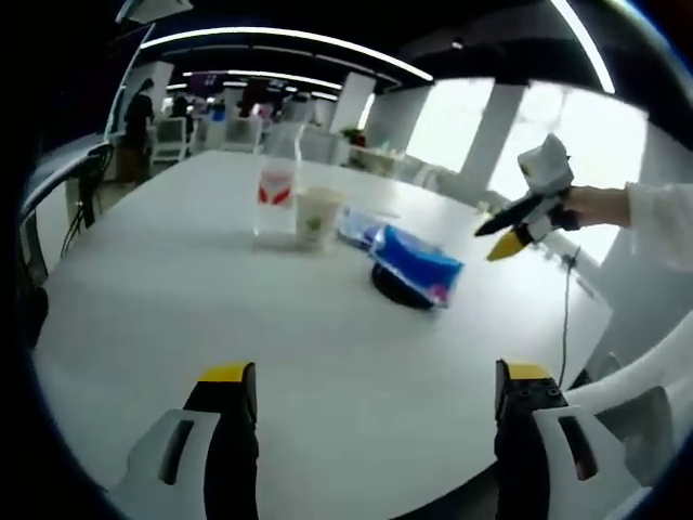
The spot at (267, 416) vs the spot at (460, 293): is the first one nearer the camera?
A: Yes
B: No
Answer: A
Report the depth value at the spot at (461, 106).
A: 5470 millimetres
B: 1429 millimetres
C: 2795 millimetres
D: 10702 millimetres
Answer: C
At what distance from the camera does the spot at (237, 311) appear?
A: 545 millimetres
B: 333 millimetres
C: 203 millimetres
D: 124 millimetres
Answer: C
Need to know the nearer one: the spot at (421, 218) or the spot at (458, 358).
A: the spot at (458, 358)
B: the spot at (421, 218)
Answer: A
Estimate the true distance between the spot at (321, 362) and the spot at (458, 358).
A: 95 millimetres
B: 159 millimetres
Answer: B
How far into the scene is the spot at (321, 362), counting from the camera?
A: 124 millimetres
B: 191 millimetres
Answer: B
